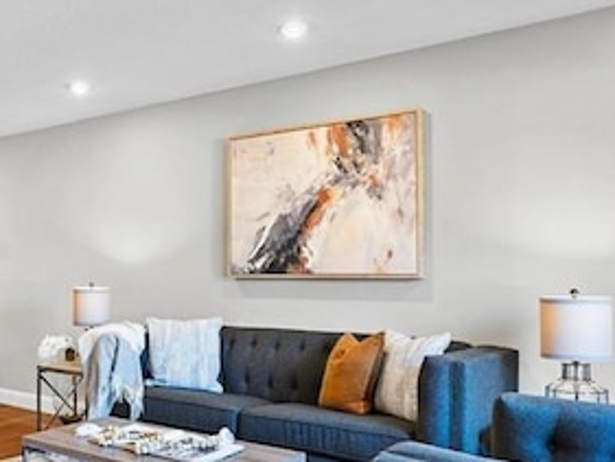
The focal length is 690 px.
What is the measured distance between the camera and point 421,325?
4.11 meters

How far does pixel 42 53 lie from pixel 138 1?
94 cm

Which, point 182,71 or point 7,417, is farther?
point 7,417

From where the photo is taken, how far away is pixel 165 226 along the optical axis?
502cm

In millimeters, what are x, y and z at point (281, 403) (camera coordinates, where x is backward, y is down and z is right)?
(-3867, 977, -155)

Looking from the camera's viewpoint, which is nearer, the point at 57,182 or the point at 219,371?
the point at 219,371

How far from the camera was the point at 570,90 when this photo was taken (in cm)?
387

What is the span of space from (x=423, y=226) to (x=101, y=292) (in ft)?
7.19

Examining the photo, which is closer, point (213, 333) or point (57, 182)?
point (213, 333)

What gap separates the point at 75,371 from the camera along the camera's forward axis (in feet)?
14.2

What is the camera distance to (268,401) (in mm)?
3951

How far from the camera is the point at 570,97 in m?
3.87

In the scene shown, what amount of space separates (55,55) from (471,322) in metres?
2.77

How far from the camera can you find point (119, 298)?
518 centimetres

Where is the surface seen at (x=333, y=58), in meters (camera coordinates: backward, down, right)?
(-4.29, -0.99, 0.11)

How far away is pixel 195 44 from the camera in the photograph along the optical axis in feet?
12.7

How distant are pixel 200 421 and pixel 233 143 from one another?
1929 mm

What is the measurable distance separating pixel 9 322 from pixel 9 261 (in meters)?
0.56

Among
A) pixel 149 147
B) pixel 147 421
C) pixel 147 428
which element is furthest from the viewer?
pixel 149 147

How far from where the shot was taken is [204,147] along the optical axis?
489 cm

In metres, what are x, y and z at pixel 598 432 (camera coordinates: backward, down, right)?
(-2.25, 0.61, 0.84)

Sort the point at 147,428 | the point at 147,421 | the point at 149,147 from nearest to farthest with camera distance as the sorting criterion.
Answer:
the point at 147,428, the point at 147,421, the point at 149,147

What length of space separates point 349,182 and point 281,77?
866mm
